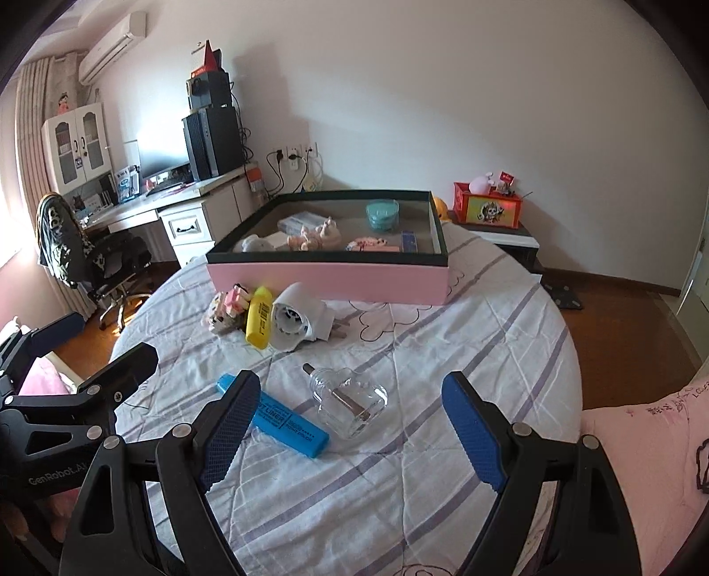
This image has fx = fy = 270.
What's the distance to the red toy box at pixel (488, 206) from the camera position? Answer: 44.5 inches
Is it the blue highlighter at pixel (273, 417) or the desk at pixel (177, 208) that's closer to the camera? Answer: the blue highlighter
How far is point (551, 272) from where the picture was taken? Answer: 56.8 inches
closer one? the small pale doll at pixel (313, 235) / the teal bowl at pixel (382, 215) Answer: the small pale doll
By what amount is point (489, 158) deeper than point (559, 371)? Answer: 38.2 inches
Tell me if point (500, 205) is beyond 95 inches from the camera. Answer: no
Point (348, 313) is how far from the camera? Answer: 11.0 inches
At what distance from the camera does point (502, 239) appear? Answer: 42.0 inches
